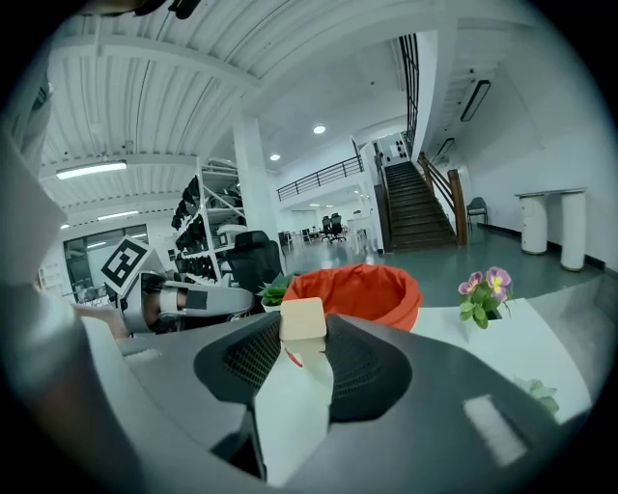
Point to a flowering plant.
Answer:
(487,295)

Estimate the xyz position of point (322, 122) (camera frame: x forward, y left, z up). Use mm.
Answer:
(3784, -474, 3782)

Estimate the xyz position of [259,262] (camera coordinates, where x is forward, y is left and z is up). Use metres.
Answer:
(1.368, 0.461, -0.194)

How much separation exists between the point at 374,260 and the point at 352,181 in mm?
3732

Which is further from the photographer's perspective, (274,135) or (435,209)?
(274,135)

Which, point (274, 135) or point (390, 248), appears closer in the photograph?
point (390, 248)

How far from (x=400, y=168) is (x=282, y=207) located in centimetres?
473.3

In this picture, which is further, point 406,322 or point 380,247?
point 380,247

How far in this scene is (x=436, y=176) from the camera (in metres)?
2.43

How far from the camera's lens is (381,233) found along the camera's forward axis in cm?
247.5

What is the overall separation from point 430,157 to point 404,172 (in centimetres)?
90.3

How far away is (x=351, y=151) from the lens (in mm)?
5093

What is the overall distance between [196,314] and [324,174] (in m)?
6.20

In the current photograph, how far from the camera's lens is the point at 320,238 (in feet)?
18.08

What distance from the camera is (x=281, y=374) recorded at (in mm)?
241

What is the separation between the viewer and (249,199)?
1468 mm

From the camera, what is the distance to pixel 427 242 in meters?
2.18

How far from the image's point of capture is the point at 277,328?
100mm

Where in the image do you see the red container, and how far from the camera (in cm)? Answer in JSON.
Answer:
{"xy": [372, 288], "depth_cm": 24.9}
